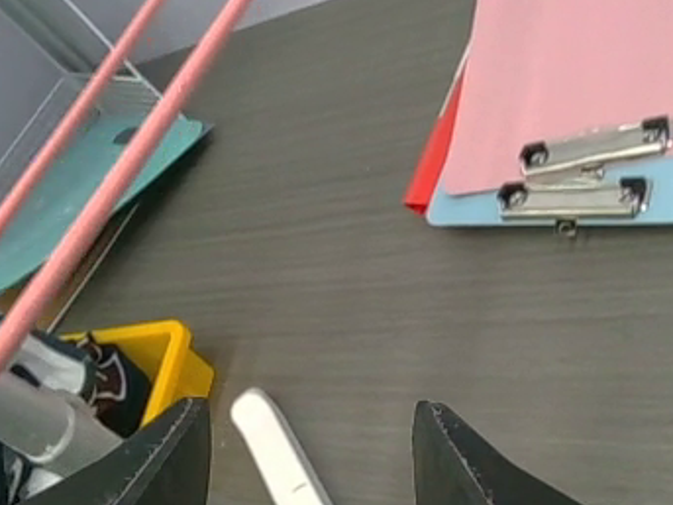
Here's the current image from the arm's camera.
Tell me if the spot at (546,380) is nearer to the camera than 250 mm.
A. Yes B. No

B. No

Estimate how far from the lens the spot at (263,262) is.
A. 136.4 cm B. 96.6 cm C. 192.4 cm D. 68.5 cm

D. 68.5 cm

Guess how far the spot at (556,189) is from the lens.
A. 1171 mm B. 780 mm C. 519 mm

C. 519 mm

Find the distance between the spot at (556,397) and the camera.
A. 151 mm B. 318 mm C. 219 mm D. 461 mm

D. 461 mm

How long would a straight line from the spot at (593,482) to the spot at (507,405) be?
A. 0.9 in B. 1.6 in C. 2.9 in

C. 2.9 in

